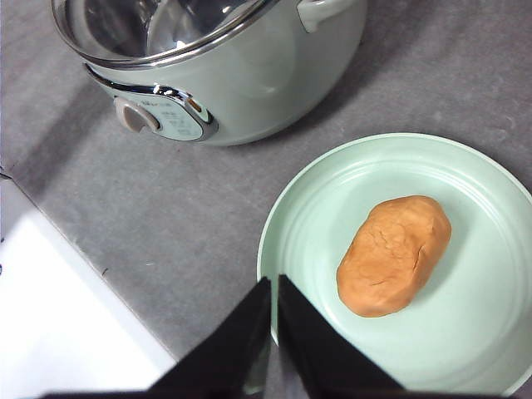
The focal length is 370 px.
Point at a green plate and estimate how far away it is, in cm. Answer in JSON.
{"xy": [316, 208], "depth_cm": 31.3}
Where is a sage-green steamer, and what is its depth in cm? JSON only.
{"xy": [250, 75], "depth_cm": 26.3}
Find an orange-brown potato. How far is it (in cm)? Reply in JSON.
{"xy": [395, 255], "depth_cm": 23.2}
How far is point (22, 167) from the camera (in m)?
0.469
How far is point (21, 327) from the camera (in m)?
0.387
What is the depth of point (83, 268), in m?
0.385
